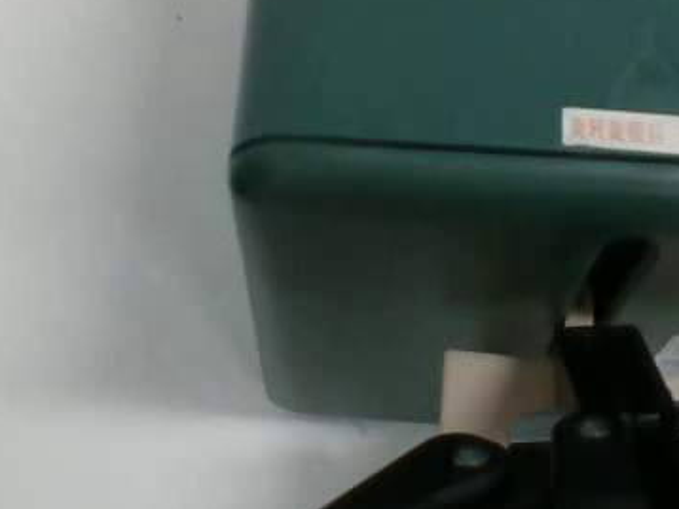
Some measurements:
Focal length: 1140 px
1. what depth is the toaster at (568, 35) at
171 mm
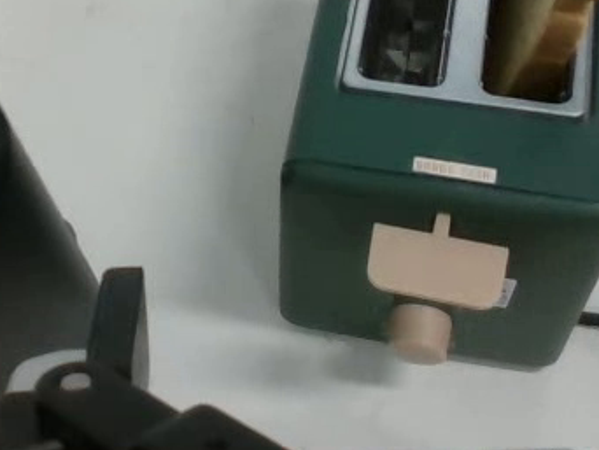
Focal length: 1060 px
2. what depth is the green toaster at (451, 79) at
414 mm
